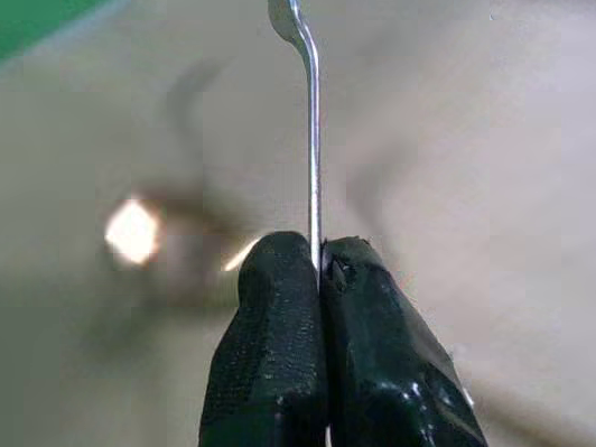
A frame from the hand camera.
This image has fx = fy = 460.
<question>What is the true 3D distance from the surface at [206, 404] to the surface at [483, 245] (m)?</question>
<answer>Best guess: 0.135 m.</answer>
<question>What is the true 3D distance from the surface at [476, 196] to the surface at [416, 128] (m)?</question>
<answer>Best guess: 0.044 m.</answer>
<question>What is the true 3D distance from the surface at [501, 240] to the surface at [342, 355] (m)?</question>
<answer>Best guess: 0.126 m.</answer>
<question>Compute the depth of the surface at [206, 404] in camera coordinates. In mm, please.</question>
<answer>Roughly 61 mm.</answer>
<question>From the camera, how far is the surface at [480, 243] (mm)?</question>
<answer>Close to 169 mm.</answer>
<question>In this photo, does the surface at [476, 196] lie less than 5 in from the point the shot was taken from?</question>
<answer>no</answer>
